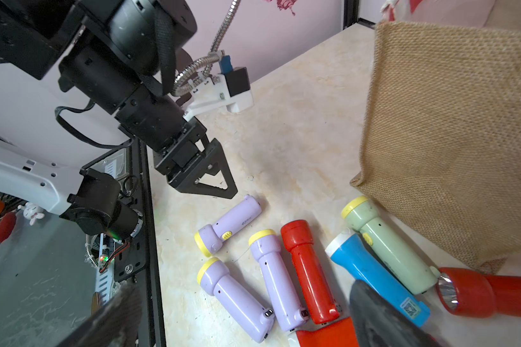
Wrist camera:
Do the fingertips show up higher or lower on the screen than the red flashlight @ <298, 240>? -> lower
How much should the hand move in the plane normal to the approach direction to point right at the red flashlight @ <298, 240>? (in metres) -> right 0.074 m, down 0.128 m
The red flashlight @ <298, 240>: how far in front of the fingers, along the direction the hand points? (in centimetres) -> 17.3 cm
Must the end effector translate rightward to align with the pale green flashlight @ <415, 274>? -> yes
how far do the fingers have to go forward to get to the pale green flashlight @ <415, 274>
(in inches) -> 4.5 in
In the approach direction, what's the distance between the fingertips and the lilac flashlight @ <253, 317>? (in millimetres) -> 109 mm
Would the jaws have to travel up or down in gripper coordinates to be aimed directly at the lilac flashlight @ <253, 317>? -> down
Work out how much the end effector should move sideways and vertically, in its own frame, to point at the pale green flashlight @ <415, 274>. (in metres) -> right 0.199 m, down 0.123 m
